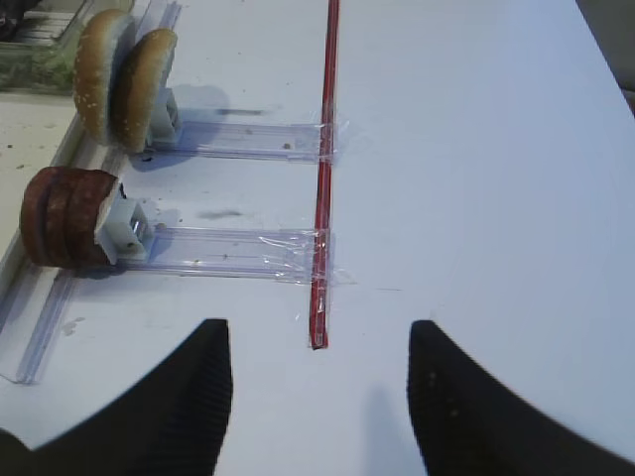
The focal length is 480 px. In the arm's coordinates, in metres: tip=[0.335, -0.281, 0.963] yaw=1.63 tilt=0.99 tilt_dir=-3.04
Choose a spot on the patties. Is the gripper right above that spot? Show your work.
Patties: pixel (64, 215)
Going straight down, the gripper lands at: (335, 469)
Gap right in the image ~ -0.153 m
Gap up in the image ~ 0.123 m
Image right, in the arm's axes = (cos(yaw), sin(yaw)) = (cos(1.63), sin(1.63)) = (-0.059, 0.998)
Image up, in the arm's axes = (-sin(yaw), cos(yaw)) = (-0.998, -0.059)
Move = gap right * image right + gap up * image up = -0.153 * (-0.059, 0.998) + 0.123 * (-0.998, -0.059) = (-0.114, -0.160) m
Goal = tip + move = (0.335, -0.281) + (-0.114, -0.160) = (0.221, -0.441) m
Distance to move = sqrt((-0.114)**2 + (-0.160)**2) = 0.196 m
Lined up (within 0.02 m)? 0.196 >= 0.02, so no
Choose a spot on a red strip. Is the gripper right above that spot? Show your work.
Red strip: pixel (323, 150)
Going straight down, the gripper lands at: (335, 469)
Gap right in the image ~ -0.006 m
Gap up in the image ~ 0.236 m
Image right, in the arm's axes = (cos(yaw), sin(yaw)) = (cos(1.63), sin(1.63)) = (-0.059, 0.998)
Image up, in the arm's axes = (-sin(yaw), cos(yaw)) = (-0.998, -0.059)
Move = gap right * image right + gap up * image up = -0.006 * (-0.059, 0.998) + 0.236 * (-0.998, -0.059) = (-0.235, -0.020) m
Goal = tip + move = (0.335, -0.281) + (-0.235, -0.020) = (0.100, -0.301) m
Distance to move = sqrt((-0.235)**2 + (-0.020)**2) = 0.236 m
Lined up (within 0.02 m)? 0.236 >= 0.02, so no
